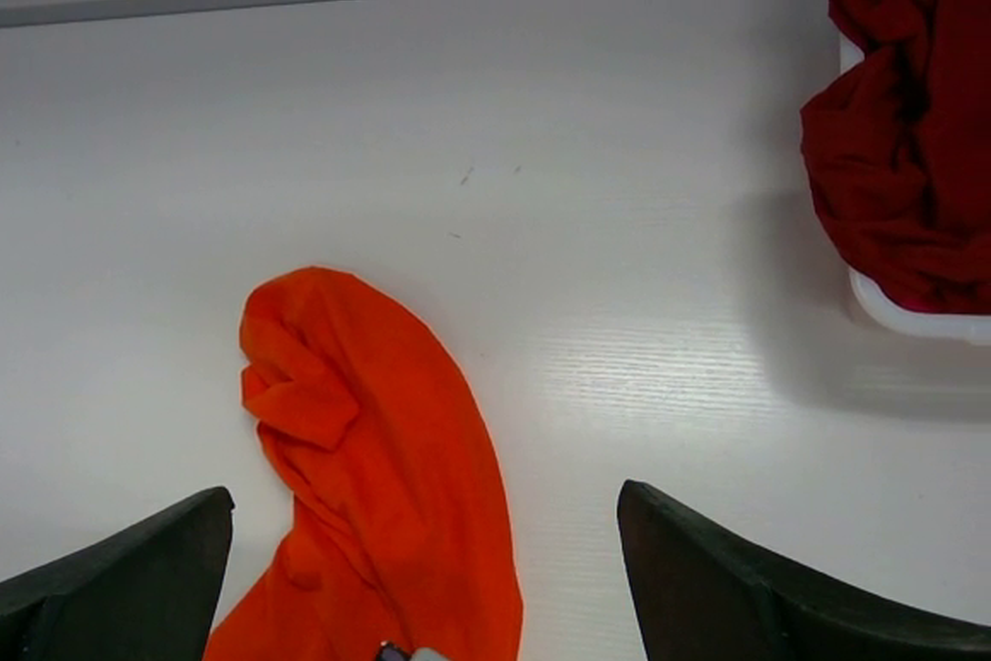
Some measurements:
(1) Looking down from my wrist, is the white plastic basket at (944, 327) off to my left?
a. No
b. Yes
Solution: a
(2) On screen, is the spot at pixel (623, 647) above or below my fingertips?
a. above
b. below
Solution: b
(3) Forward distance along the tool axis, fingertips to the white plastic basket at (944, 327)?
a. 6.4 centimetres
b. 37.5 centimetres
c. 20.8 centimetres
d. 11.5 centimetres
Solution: c
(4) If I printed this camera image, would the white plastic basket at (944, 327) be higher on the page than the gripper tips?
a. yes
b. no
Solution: a
